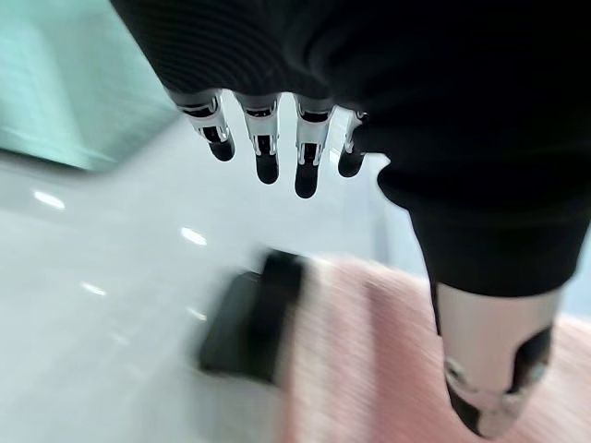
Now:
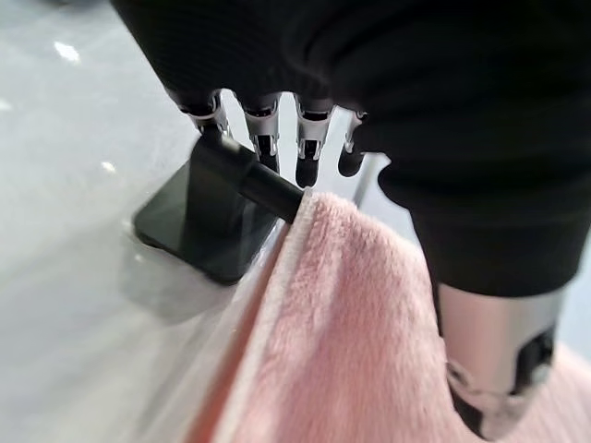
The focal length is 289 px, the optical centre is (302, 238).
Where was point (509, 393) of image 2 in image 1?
on the gripper
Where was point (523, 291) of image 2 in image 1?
on the gripper
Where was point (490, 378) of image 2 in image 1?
on the gripper
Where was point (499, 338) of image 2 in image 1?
on the gripper
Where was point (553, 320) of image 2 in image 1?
on the gripper
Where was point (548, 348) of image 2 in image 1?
on the gripper
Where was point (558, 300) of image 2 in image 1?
on the gripper
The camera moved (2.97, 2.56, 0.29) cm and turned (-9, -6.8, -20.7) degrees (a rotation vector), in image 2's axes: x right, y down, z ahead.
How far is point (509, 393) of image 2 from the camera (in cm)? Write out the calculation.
Same point in image 1: it moves with the camera, so can't triangulate
Depth ≈ 7.8 cm
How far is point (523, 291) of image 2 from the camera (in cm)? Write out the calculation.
Same point in image 1: it moves with the camera, so can't triangulate
Depth ≈ 6.1 cm
